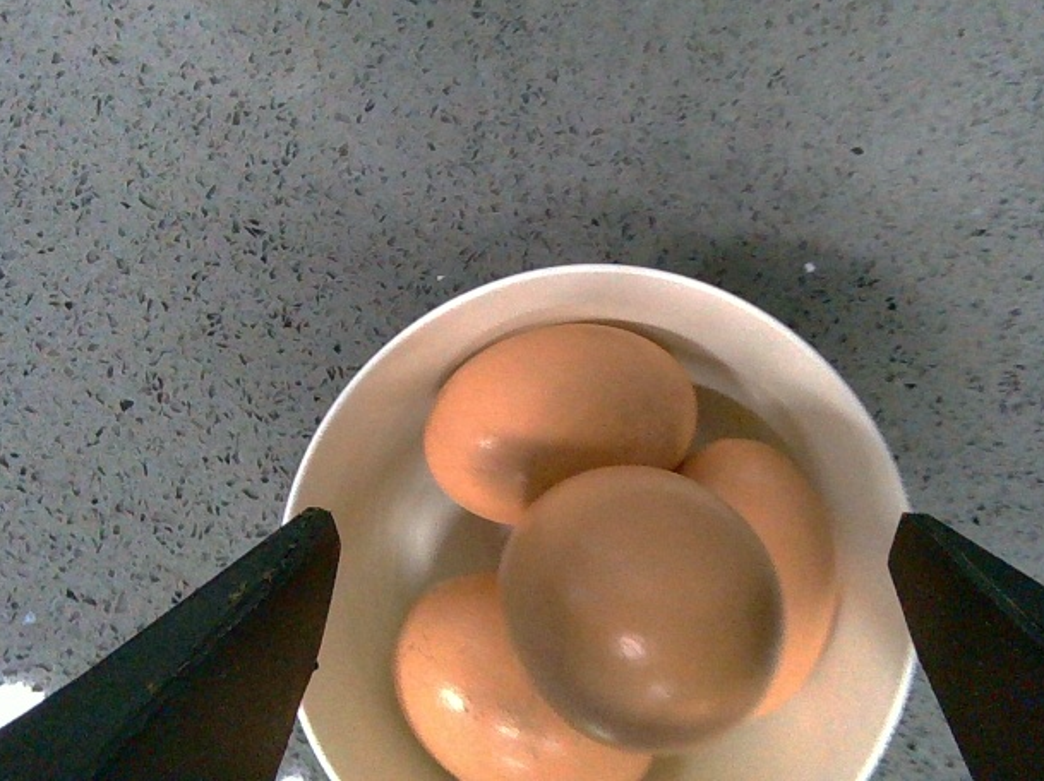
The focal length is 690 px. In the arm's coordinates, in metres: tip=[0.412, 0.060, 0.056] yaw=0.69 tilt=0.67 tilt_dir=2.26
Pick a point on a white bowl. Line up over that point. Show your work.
White bowl: at (770, 387)
Going straight down, the gripper lands at: (601, 531)
Offset right in the image ≈ 0.036 m
Offset up in the image ≈ 0.026 m
Image right, in the arm's axes = (cos(yaw), sin(yaw)) = (cos(0.69), sin(0.69)) = (0.771, 0.637)
Image up, in the arm's axes = (-sin(yaw), cos(yaw)) = (-0.637, 0.771)
Move = offset right × image right + offset up × image up = 0.036 × (0.771, 0.637) + 0.026 × (-0.637, 0.771) = (0.011, 0.043) m
Goal = tip + move = (0.412, 0.060) + (0.011, 0.043) = (0.423, 0.103) m
Length of the move = √(0.011² + 0.043²) = 0.044 m
Lined up before the move (within 0.02 m)? 0.044 ≥ 0.02, so no
